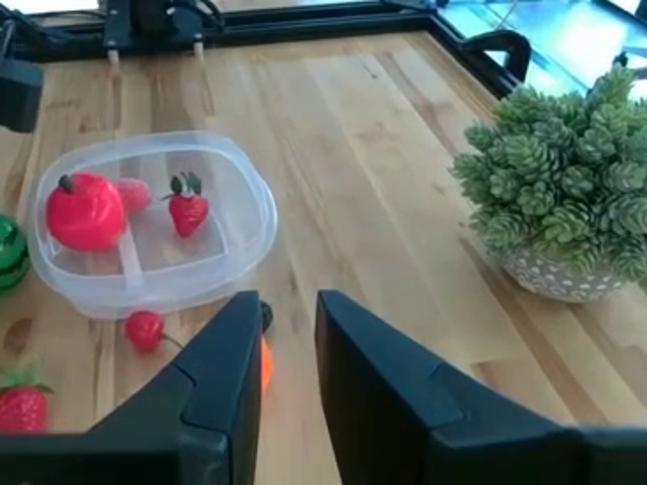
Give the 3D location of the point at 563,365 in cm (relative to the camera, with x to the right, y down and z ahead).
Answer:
(15.0, 7.8, 39.4)

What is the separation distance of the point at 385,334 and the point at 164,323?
1.064 feet

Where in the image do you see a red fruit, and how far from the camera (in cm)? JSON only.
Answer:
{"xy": [85, 212], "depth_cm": 38.8}

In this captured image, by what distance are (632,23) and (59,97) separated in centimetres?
346.8

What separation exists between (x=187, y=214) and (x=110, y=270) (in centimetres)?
7.2

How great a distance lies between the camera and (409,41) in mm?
759

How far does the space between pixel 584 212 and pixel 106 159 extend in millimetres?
335

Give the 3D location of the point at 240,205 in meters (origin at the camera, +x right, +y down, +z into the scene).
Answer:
(-0.068, -0.030, 0.457)

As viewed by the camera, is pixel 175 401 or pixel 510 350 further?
pixel 510 350

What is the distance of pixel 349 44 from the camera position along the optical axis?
74.7 centimetres

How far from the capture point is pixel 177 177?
16.90 inches

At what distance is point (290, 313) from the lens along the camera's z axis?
1.320 feet

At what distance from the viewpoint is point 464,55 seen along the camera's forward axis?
716 mm

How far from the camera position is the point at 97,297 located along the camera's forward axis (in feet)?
1.163

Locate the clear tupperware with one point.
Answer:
(161, 224)

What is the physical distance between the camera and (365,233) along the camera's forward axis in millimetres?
469

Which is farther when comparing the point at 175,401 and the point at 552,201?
the point at 552,201

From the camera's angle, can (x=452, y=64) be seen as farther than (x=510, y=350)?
Yes

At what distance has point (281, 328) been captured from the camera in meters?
0.391
